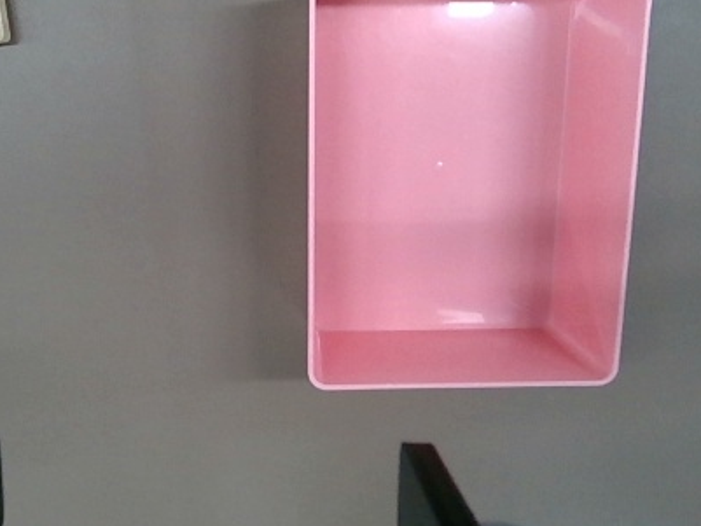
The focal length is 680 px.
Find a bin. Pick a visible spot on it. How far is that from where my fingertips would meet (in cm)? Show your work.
Where the fingertips would meet: pixel (206, 455), depth ≈ 16.4 cm
Bin: pixel (455, 173), depth ≈ 59.4 cm
Forward = object depth - fingertip depth = 59.4 - 16.4 = 43.0 cm
Right of the fingertips ≈ 19.0 cm
Down from the fingertips ≈ -9.1 cm
Distance = √(forward² + right² + down²) = √(43.0² + 19.0² + (-9.1)²) = 47.9 cm
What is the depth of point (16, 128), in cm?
58.8
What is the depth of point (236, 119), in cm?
58.7
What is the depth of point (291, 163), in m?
0.593
